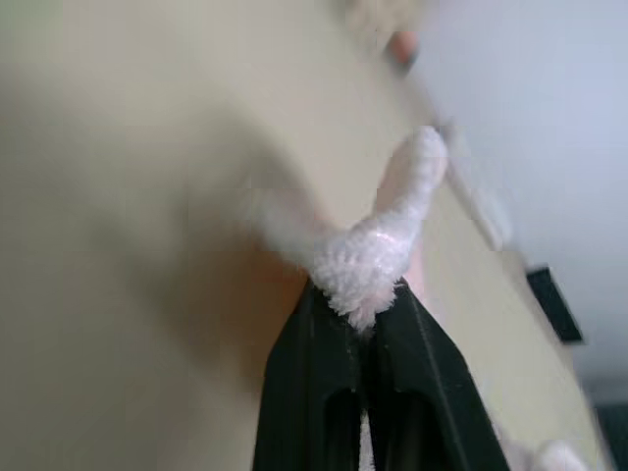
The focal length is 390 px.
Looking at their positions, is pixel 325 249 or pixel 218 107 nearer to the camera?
pixel 325 249

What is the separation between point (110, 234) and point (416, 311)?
0.280 ft

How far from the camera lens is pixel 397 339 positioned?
64 mm

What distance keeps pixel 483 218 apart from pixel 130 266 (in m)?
0.541

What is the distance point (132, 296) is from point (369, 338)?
7.0cm

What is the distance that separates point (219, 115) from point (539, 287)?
30.22 inches

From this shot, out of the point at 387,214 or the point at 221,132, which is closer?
the point at 387,214

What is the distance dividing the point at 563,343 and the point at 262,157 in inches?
33.30

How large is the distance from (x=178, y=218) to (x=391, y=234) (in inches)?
3.18

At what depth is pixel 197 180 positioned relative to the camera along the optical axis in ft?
0.462

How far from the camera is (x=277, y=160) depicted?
188mm

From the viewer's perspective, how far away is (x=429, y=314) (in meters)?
0.071

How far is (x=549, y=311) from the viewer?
748mm

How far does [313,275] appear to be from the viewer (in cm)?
7.0

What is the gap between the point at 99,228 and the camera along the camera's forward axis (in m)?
0.105

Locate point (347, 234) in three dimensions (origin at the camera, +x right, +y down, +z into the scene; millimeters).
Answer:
(6, -1, 70)

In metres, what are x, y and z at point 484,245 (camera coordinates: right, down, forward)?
(0.239, 0.012, 0.541)

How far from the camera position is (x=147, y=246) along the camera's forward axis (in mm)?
115

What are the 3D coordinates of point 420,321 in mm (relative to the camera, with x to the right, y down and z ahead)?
(19, 15, 68)

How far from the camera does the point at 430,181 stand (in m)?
0.089
